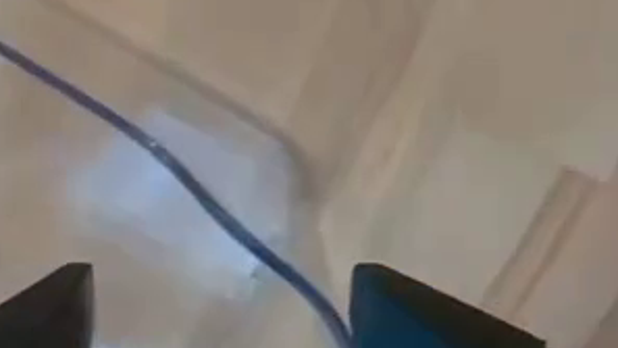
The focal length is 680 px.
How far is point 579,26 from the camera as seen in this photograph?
19.3 cm

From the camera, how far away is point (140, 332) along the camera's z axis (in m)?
0.23

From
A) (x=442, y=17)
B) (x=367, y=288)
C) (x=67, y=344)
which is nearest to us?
(x=67, y=344)

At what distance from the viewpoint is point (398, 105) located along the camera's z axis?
0.20 metres

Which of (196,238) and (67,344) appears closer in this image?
(67,344)

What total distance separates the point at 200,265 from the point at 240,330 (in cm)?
2.6

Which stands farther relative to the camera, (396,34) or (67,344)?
(396,34)

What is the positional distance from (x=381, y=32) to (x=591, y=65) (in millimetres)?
55

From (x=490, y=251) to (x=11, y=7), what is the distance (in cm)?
16.2

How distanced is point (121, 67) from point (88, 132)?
24 millimetres

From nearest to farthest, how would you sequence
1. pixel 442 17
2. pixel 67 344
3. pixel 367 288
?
pixel 67 344 < pixel 367 288 < pixel 442 17

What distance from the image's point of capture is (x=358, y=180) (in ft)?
0.68

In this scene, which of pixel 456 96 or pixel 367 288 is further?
pixel 456 96

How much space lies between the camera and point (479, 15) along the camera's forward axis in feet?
0.63

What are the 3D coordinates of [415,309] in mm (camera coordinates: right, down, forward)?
(13, 18, 92)

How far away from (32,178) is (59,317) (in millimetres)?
146

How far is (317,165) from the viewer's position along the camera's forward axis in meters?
0.21

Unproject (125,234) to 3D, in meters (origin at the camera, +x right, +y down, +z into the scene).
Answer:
(-0.060, 0.020, 0.215)

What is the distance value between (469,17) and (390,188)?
52 millimetres

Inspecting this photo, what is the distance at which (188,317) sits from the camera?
0.22 m

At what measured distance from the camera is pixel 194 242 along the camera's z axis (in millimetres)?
215

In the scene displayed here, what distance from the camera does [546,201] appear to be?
0.680 feet

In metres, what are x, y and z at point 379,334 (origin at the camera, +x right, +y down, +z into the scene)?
(0.009, 0.022, 0.098)
